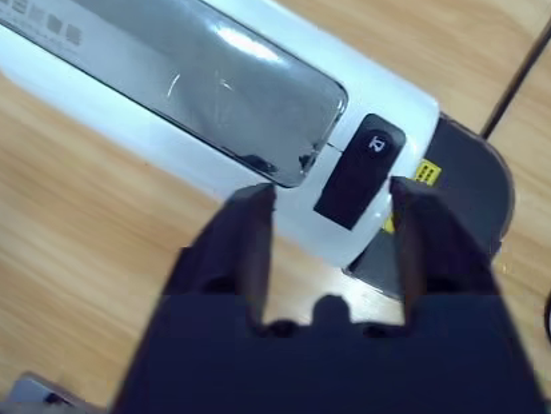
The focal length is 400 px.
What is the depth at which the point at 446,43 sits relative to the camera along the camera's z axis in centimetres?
35.9

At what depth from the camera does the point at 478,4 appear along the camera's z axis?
0.35 metres

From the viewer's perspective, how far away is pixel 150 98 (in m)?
0.17

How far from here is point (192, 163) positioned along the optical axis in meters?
0.18

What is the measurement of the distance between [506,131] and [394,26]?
14.8 cm

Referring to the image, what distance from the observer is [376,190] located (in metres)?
0.16

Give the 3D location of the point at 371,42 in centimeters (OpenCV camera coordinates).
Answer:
(9.1, -15.7, 36.8)

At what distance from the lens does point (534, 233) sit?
1.189 feet

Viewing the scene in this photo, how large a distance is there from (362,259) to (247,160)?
89mm

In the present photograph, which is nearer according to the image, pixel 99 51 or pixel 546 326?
pixel 99 51

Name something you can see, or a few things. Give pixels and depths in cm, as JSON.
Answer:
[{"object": "black button", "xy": [359, 170], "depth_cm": 16.2}, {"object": "machine", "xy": [160, 42], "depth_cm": 16.9}]

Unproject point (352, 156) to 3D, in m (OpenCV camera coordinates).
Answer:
(0.032, -0.021, 0.162)

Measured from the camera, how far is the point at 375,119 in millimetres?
161

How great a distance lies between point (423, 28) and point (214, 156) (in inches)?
11.37

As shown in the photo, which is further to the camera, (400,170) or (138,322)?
(138,322)

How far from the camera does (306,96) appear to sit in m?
0.16

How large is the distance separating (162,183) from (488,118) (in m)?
0.32
